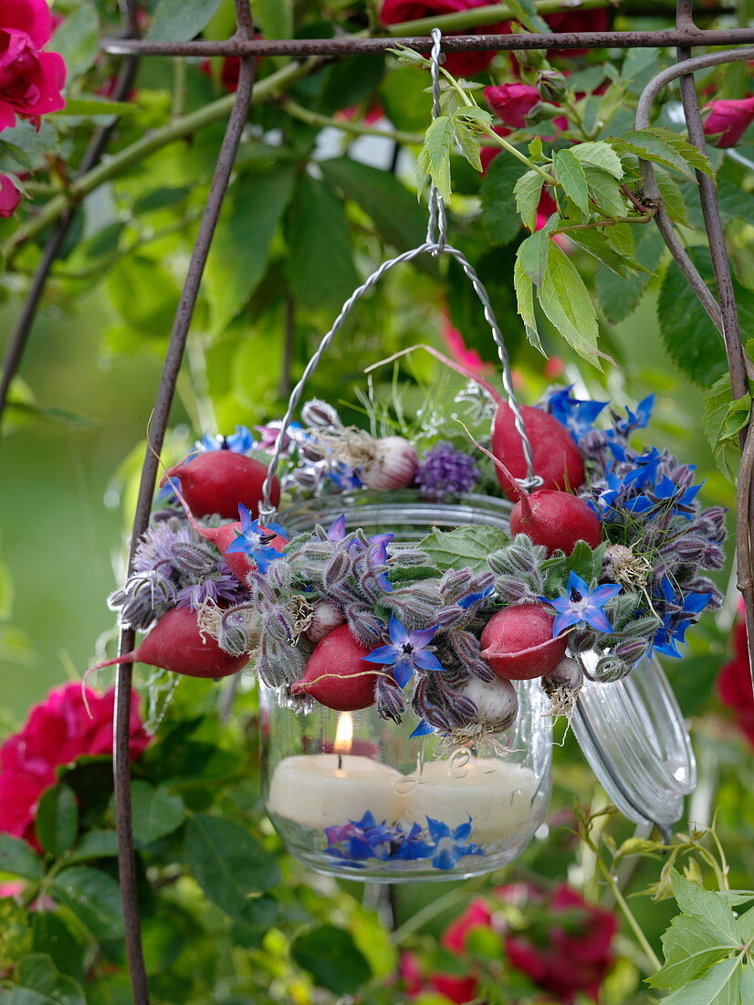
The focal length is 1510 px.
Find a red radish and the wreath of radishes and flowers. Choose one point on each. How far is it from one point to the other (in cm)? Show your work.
Red radish: pixel (507, 436), depth ≈ 55.1 cm
Wreath of radishes and flowers: pixel (438, 583), depth ≈ 49.0 cm
Difference in the image plane ≈ 5.7 cm
Depth difference = 55.1 - 49.0 = 6.1 cm
Total distance = sqrt(difference in the image plane^2 + depth difference^2) = sqrt(5.7^2 + 6.1^2) = 8.3 cm
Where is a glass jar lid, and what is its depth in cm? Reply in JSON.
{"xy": [637, 742], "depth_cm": 55.0}
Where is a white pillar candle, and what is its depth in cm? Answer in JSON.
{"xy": [471, 796], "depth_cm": 54.9}
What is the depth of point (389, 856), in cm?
55.4
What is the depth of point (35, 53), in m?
0.571
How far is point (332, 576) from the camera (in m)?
0.490
